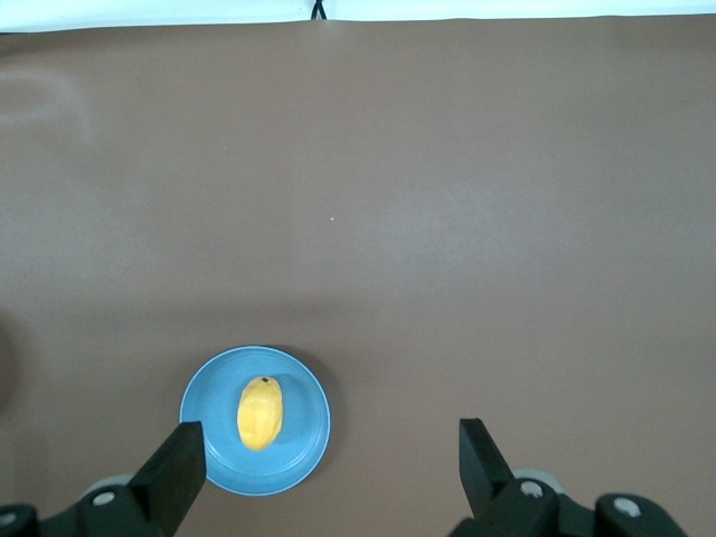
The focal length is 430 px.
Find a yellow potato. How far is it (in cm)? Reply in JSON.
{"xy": [260, 416], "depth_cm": 51.8}
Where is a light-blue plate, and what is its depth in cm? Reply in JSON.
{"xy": [247, 472], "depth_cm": 57.9}
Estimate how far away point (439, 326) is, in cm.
57.9
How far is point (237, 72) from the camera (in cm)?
58.0
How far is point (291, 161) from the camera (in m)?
0.580
